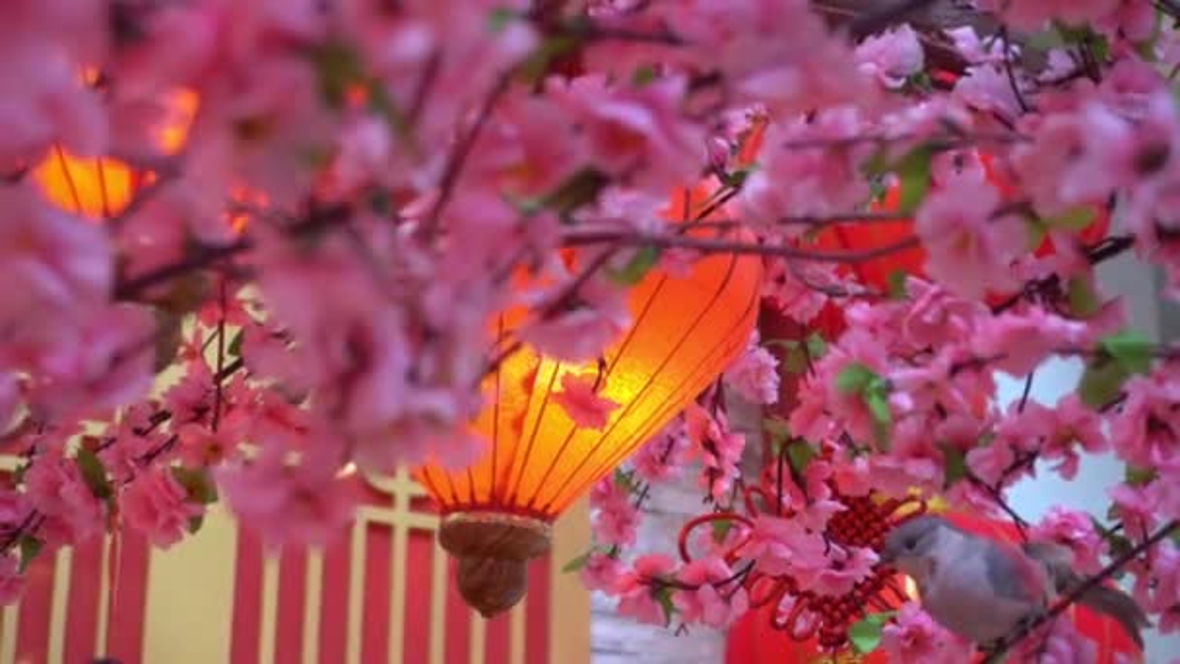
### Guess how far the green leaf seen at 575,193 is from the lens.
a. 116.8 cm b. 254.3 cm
a. 116.8 cm

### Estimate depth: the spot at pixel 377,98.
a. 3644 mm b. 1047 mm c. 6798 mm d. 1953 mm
b. 1047 mm

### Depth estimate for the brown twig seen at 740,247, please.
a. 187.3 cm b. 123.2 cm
b. 123.2 cm

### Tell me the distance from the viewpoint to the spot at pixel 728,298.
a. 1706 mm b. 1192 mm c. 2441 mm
a. 1706 mm

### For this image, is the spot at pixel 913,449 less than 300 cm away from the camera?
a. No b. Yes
b. Yes

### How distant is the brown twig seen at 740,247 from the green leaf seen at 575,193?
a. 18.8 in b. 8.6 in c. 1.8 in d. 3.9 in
d. 3.9 in

